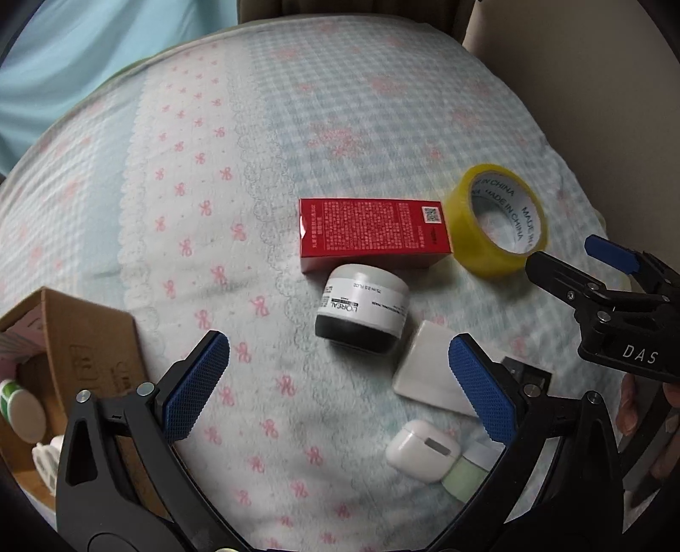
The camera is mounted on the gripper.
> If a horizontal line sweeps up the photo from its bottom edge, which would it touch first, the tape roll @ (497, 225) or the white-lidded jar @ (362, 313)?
The white-lidded jar.
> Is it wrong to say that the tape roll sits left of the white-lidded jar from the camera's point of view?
Yes.
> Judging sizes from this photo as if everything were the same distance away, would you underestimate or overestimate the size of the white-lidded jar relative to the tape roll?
Overestimate.
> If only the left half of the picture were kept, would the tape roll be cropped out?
Yes.
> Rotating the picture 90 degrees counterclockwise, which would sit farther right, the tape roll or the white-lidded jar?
The white-lidded jar.
